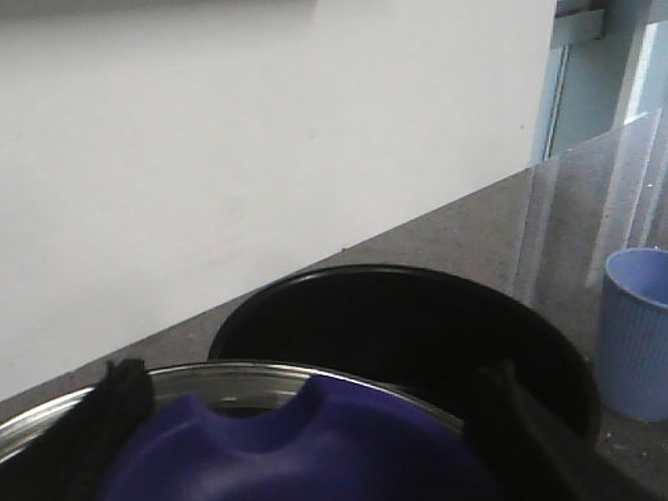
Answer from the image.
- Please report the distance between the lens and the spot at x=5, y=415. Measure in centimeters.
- About 44.8 cm.
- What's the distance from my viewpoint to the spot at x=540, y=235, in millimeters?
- It's roughly 710 mm from the lens.
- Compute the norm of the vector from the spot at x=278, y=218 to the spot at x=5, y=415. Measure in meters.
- Somewhere around 0.262 m.
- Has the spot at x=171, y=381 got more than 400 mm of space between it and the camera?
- no
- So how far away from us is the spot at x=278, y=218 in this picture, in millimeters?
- That's 583 mm.
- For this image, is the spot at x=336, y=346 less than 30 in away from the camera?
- yes
